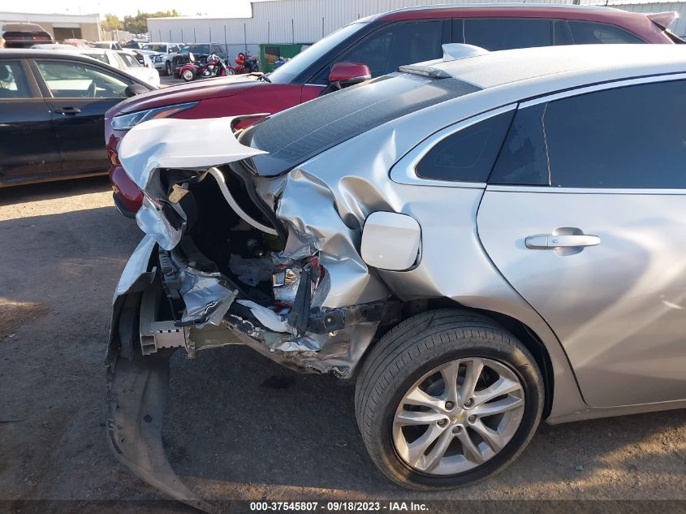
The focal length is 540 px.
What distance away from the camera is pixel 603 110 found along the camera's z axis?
2281mm

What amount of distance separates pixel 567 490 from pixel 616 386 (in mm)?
526

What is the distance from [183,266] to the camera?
8.80 feet

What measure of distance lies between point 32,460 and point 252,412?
1.06 metres

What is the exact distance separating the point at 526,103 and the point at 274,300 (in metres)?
1.43

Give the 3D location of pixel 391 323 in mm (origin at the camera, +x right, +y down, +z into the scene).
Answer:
(216, 295, 2395)

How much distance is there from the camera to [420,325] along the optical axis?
225 centimetres

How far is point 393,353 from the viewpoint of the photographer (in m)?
2.23

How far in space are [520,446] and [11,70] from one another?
682 centimetres

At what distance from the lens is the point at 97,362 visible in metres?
3.31

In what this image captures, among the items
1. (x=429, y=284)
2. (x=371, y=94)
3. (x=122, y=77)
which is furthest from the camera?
(x=122, y=77)

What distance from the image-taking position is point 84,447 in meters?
2.66

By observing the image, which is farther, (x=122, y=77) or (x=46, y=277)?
(x=122, y=77)

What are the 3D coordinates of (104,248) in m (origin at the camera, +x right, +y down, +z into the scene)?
(-2.23, -0.08, 5.05)

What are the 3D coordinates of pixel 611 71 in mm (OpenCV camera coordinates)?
(1139, -785, 2289)

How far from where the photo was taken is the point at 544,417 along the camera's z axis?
8.36 feet

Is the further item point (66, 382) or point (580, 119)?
point (66, 382)

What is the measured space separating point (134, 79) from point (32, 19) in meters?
44.9

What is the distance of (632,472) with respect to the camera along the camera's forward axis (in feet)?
8.33

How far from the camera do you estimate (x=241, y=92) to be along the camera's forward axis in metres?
4.73

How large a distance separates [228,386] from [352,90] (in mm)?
1877

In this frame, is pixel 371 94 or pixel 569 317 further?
pixel 371 94

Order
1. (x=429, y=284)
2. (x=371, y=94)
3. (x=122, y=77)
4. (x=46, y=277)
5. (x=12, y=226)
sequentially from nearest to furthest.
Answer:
(x=429, y=284) < (x=371, y=94) < (x=46, y=277) < (x=12, y=226) < (x=122, y=77)
